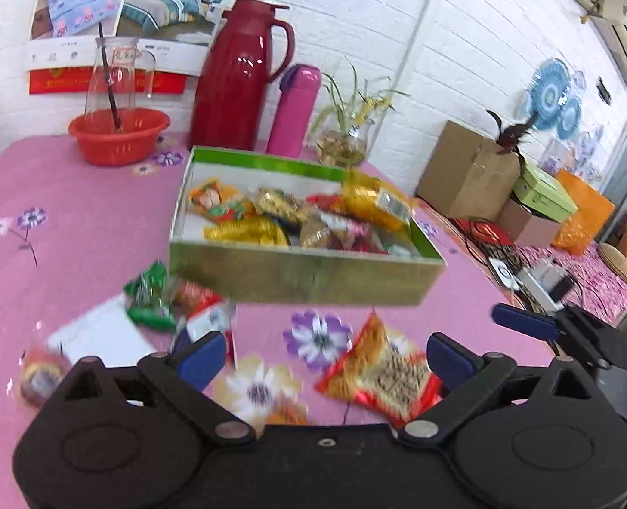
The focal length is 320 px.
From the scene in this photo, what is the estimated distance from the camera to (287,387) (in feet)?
0.78

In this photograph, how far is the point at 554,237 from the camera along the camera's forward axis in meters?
0.98

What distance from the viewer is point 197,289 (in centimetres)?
24.5

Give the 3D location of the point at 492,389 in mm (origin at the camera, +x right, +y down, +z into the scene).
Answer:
(47, 36, 70)

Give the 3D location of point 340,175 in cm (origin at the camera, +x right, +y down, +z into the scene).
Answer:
(3.9, -11.7, 46.2)

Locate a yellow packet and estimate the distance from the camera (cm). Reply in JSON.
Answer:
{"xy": [378, 203], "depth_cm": 35.4}

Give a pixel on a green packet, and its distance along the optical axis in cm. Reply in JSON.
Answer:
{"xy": [149, 297], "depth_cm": 22.7}

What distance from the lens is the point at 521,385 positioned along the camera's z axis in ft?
0.23

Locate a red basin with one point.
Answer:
[119,134]

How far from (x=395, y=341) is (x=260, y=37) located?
0.51 metres

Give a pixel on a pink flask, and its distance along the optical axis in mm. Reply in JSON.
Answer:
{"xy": [296, 110], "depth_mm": 505}

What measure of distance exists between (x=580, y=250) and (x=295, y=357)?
1393 mm

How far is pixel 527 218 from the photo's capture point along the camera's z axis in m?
0.82

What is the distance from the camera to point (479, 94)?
2.508 feet

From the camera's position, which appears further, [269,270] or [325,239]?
[325,239]

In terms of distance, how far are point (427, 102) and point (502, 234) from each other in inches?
18.15

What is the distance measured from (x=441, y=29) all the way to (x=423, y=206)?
19.48 inches

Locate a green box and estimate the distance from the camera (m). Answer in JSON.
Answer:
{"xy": [302, 274], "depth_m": 0.285}

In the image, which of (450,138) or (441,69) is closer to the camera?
(441,69)

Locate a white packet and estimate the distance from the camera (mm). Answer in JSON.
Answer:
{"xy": [102, 338], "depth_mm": 184}

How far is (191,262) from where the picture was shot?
0.25 metres

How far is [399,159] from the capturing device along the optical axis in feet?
2.75

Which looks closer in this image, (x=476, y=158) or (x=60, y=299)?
(x=60, y=299)
